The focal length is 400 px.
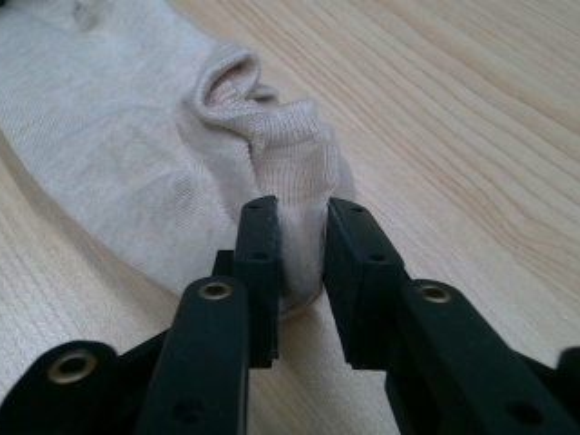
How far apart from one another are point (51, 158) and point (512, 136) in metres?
0.169

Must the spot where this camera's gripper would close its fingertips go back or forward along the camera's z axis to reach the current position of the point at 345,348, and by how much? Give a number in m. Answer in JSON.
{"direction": "back", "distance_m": 0.032}

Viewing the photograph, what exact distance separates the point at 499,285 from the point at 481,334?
79mm

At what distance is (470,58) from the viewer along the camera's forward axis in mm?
184

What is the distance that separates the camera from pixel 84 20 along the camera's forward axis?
15.5 cm

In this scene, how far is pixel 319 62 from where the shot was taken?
172 mm

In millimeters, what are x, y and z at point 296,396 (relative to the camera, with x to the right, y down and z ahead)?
(2, 49, 109)

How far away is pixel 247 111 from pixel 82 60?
7.5 cm

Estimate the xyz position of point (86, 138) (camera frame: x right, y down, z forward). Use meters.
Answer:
(-0.064, -0.025, 0.119)

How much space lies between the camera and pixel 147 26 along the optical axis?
154 mm

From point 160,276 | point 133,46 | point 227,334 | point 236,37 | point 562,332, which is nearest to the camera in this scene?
point 227,334

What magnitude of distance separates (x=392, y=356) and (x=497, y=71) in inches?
6.34

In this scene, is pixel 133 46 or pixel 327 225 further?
pixel 133 46

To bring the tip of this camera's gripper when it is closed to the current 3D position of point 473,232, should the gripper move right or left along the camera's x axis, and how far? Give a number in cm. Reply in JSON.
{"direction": "right", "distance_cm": 6.0}

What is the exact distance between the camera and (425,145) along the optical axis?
15.5cm

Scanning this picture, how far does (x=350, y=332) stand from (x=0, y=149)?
13.3 cm

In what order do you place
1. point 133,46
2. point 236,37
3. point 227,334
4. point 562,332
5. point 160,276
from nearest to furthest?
point 227,334, point 160,276, point 562,332, point 133,46, point 236,37

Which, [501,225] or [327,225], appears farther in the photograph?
[501,225]

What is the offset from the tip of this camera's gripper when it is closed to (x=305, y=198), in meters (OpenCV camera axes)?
(0.002, -0.012, 0.005)

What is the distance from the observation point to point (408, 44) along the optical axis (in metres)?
0.184

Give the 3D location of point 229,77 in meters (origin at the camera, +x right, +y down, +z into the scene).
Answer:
(-0.021, -0.049, 0.137)

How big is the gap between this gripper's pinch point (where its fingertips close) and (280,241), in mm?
22

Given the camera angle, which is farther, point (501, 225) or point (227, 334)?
point (501, 225)

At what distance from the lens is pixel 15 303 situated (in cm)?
11.1

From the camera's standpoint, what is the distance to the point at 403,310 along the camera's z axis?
0.224ft

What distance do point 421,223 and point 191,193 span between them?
78 millimetres

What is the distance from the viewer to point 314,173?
0.120 meters
